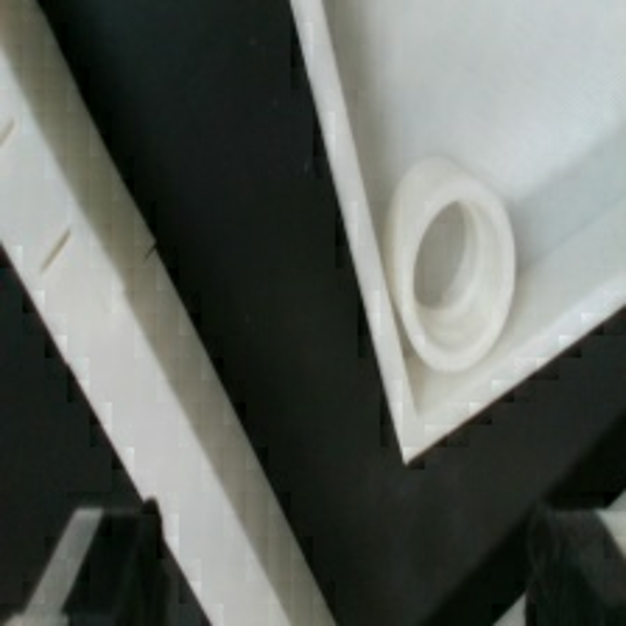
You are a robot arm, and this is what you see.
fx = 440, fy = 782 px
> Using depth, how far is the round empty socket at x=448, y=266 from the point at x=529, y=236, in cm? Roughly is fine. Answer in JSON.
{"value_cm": 3}
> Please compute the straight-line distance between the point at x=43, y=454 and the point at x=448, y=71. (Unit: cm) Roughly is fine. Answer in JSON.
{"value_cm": 16}
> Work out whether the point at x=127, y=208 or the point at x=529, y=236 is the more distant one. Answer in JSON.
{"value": "point at x=529, y=236"}
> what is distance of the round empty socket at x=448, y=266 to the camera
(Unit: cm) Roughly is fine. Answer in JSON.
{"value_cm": 14}
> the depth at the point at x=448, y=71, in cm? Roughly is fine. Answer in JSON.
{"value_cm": 14}
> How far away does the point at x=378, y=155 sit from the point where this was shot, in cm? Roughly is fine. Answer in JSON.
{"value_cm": 14}
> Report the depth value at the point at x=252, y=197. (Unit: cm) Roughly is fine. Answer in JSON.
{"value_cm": 14}
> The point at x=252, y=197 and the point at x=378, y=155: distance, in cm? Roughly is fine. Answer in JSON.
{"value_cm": 4}
